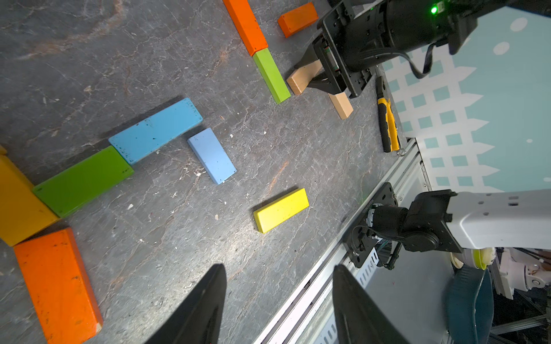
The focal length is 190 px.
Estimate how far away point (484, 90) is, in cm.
42.3
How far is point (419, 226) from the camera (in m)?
0.315
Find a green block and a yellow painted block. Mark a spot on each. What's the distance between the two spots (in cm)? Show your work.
Green block: at (89, 178), depth: about 16.8 cm
Yellow painted block: at (287, 205), depth: about 28.1 cm
Difference across the image: about 18.6 cm
Depth difference = 28.1 - 16.8 = 11.3 cm
Distance = sqrt(difference across the image^2 + depth difference^2) = sqrt(18.6^2 + 11.3^2) = 21.8 cm
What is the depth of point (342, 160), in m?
0.380
